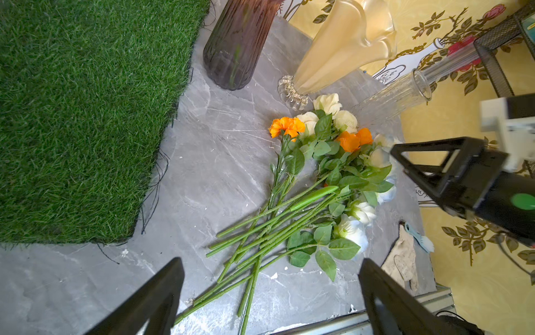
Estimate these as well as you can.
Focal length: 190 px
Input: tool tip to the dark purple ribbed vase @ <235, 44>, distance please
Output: 0.318 m
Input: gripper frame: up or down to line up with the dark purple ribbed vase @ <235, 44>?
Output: up
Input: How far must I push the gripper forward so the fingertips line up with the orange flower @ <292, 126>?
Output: 0.314 m
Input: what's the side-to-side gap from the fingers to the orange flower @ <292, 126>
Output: right: 0.050 m
